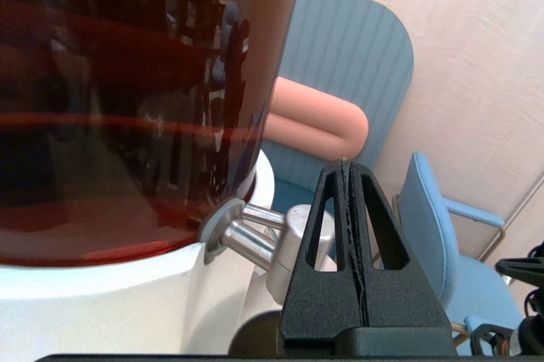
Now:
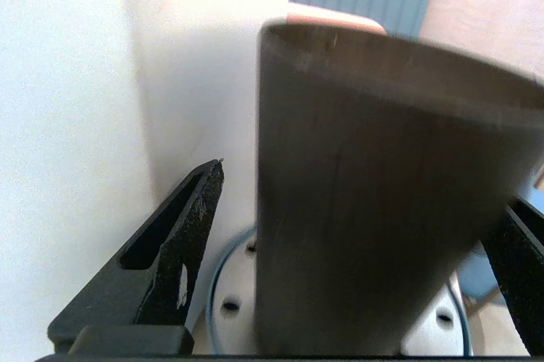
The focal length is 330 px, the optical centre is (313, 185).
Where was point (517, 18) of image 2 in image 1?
[475, 121]
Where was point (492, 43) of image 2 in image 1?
[454, 137]
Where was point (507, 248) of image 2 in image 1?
on the gripper
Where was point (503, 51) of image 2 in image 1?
[462, 145]
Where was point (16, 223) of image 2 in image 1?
out of view
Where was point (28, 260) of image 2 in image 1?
out of view
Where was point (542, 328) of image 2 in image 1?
on the gripper
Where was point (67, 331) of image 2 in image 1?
on the gripper
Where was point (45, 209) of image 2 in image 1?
out of view
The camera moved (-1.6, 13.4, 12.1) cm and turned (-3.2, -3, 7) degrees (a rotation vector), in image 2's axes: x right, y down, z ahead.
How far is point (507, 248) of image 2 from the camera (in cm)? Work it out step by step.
Match in image 1: it moves with the camera, so can't triangulate
Depth by eye ≈ 10.0 cm
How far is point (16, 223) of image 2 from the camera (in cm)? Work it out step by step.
Match in image 1: out of view, so can't triangulate
Depth by eye ≈ 11.1 cm
